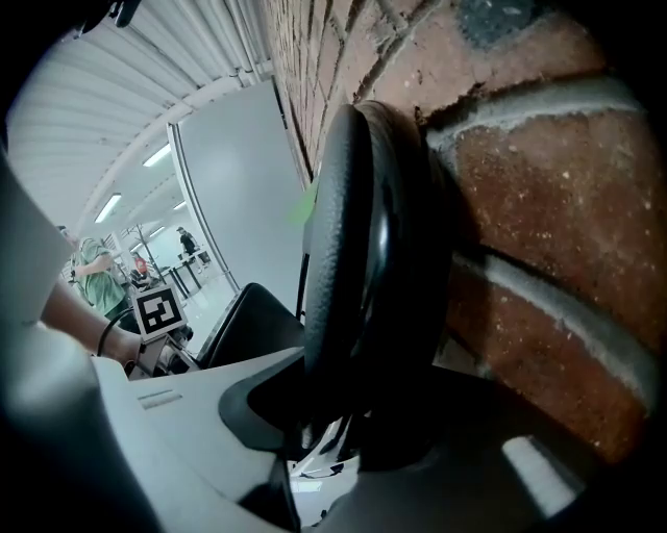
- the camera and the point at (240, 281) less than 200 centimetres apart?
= Yes.
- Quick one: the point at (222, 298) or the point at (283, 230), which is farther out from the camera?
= point at (222, 298)
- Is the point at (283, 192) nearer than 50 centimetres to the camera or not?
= No.
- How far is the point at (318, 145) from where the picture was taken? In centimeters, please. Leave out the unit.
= 32.8
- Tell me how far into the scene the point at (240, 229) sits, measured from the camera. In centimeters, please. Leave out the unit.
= 65.8
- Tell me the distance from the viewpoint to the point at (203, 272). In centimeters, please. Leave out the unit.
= 335.4
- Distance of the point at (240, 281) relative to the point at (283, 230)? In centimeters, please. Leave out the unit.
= 35.8
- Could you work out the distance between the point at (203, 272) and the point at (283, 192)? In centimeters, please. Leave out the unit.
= 409.3
